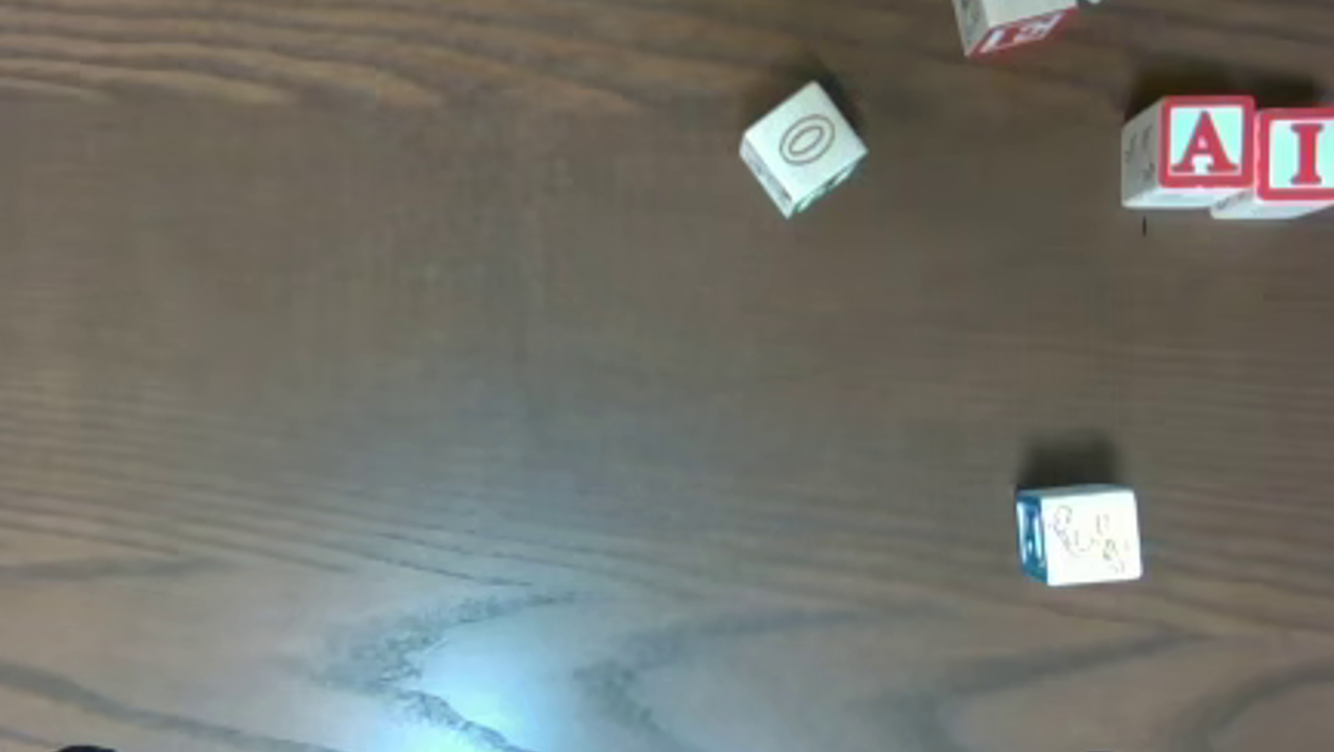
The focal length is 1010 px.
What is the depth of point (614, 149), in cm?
37.3
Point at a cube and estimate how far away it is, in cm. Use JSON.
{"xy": [1193, 137], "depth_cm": 32.2}
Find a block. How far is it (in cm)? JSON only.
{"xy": [802, 149], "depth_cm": 33.6}
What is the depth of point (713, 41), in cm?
36.8
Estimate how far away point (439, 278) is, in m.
0.382
